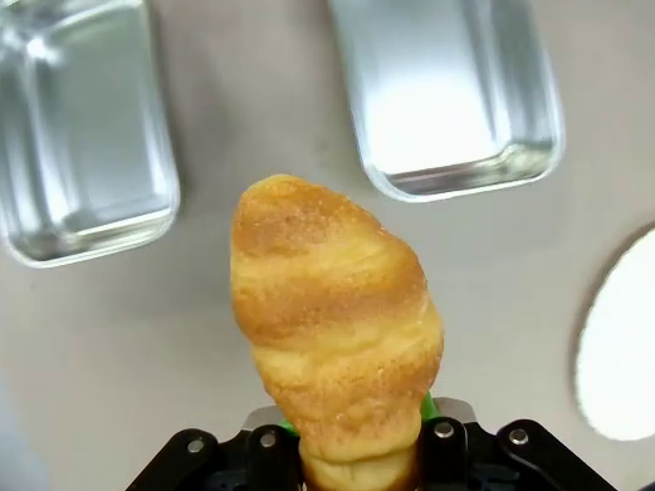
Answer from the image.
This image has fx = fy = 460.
Of the two, the spot at pixel (317, 342) and the spot at pixel (146, 249), which is closest to the camera? Answer in JSON.
Answer:
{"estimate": "spot at pixel (317, 342)"}
What's the camera's distance to the spot at pixel (299, 133) (cm)? Roughly is fine. Answer in JSON.
Answer:
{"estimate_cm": 30}
which is nearer, the spot at pixel (275, 155) or the spot at pixel (356, 268)
Answer in JSON.
Answer:
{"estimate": "spot at pixel (356, 268)"}
Quick one: depth of the spot at pixel (42, 165) (cm)? Roughly is fine. Answer in JSON.
Answer:
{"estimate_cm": 29}
In this picture, how far from the camera is the spot at pixel (220, 58) (cm)? Roughly is fine. Answer in JSON.
Answer:
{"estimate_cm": 29}
